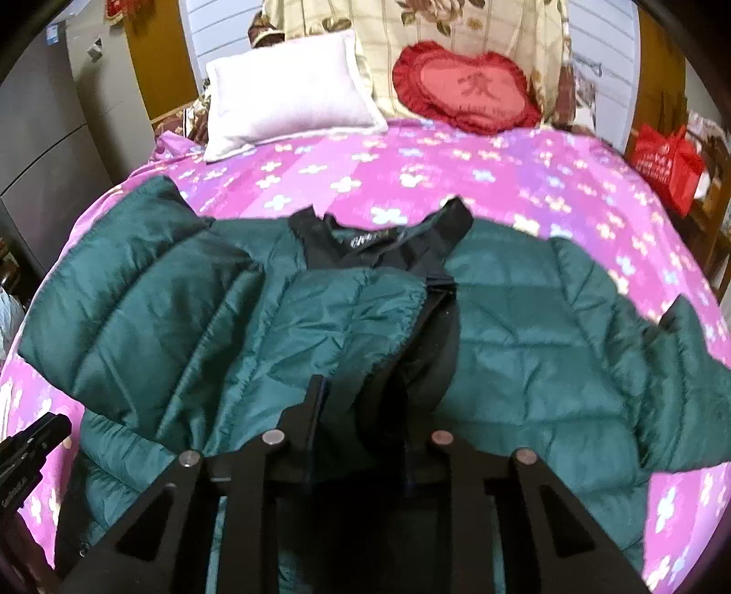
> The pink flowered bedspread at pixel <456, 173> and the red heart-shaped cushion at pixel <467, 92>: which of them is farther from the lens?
The red heart-shaped cushion
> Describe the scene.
A dark green puffer jacket is spread out on a bed with a pink flowered cover, with one sleeve folded across its front. Cushions rest at the far side of the bed, and a red bag is off to the right. Black gripper parts are visible in the foreground.
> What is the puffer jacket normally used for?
It is worn to keep a person warm in cold weather.
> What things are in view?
A green puffer jacket, a bed with a pink flowered cover, a white pillow, a red heart-shaped cushion, a red bag and black gripper parts are in view.
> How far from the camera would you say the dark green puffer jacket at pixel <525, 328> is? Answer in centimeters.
16.7 cm
